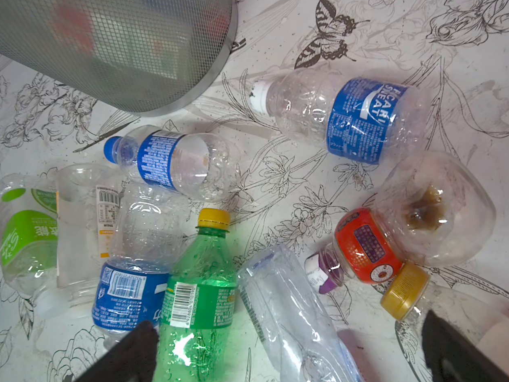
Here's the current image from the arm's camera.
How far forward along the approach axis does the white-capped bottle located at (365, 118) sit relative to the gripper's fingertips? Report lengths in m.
About 0.148 meters, forward only.

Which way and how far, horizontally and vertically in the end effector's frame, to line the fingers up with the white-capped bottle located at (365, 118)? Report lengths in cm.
It's 5.7 centimeters right and 3.3 centimeters up.

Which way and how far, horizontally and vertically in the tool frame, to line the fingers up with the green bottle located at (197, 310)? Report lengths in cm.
It's 7.6 centimeters left and 9.9 centimeters down.

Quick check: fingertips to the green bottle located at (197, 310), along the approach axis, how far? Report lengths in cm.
That'd be 9.2 centimeters.

